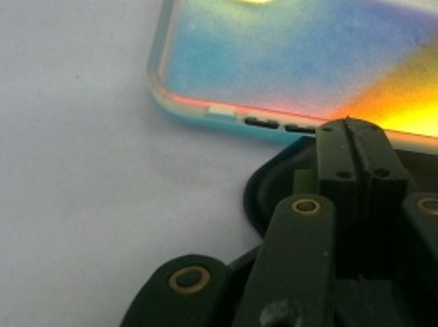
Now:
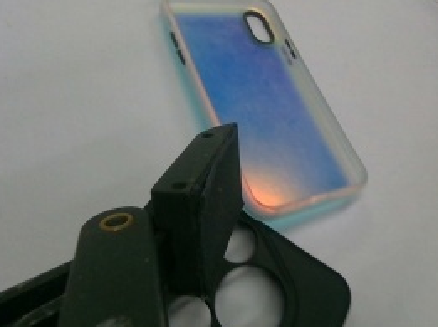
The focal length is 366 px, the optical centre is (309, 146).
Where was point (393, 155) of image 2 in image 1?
out of view
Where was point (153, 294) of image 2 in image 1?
on the gripper
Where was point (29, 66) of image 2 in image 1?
out of view
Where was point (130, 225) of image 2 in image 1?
on the gripper
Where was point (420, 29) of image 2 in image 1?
out of view
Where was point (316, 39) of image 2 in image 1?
out of view
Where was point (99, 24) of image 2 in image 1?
out of view
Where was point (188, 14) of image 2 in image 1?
out of view
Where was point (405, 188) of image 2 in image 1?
out of view
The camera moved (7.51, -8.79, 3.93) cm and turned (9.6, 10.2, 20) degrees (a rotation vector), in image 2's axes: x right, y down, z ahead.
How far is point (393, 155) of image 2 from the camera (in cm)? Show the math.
In image 1: out of view, so can't triangulate
Depth by eye ≈ 23.6 cm
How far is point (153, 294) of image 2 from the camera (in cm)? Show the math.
In image 1: it moves with the camera, so can't triangulate
Depth by eye ≈ 5.3 cm
